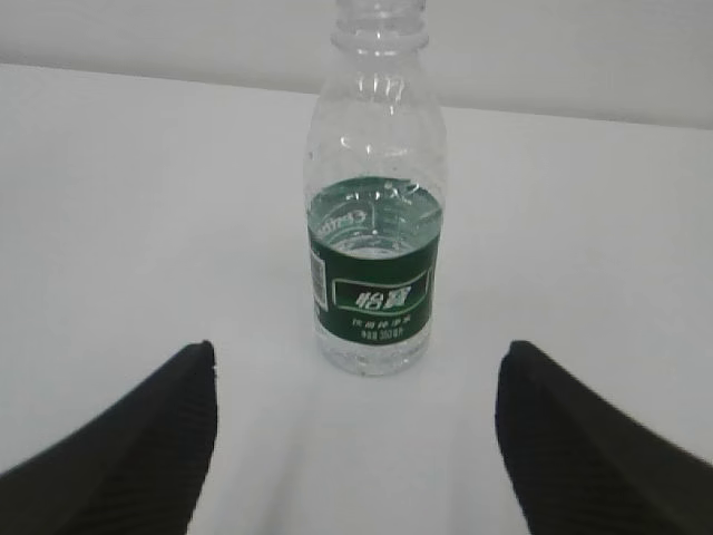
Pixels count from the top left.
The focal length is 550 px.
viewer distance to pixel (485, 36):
46.2 centimetres
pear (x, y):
not in the image
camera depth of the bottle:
18.5 centimetres
